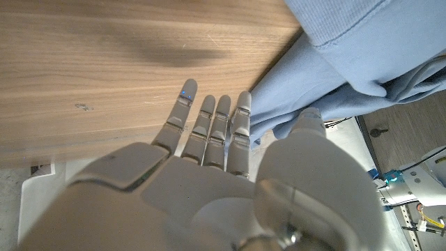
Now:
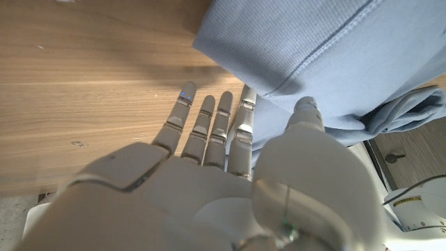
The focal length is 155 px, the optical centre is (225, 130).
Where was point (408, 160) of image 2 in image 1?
[390, 134]
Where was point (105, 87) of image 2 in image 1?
[127, 29]
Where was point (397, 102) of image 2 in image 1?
[418, 70]
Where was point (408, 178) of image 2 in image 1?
[387, 150]
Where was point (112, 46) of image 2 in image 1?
out of view
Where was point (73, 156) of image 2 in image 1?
[74, 122]
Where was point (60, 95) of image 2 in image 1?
[70, 36]
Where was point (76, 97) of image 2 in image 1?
[89, 42]
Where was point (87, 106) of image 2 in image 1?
[101, 56]
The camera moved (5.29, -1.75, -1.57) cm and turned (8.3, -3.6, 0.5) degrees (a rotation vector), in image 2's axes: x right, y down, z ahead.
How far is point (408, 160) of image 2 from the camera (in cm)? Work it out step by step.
Same point in image 1: (390, 134)
Lens distortion: small
Without the rotation = (390, 134) rotated by (-8.3, 3.6, -0.5) degrees = (415, 156)
Shift in x = 415 − 408 = 7 px, too small to triangulate
Estimated depth ≈ 147.0 cm
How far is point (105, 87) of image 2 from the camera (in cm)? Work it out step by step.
Same point in image 1: (127, 29)
Lens distortion: small, but non-square pixels can throw off triangulation
Estimated depth ≈ 17.0 cm
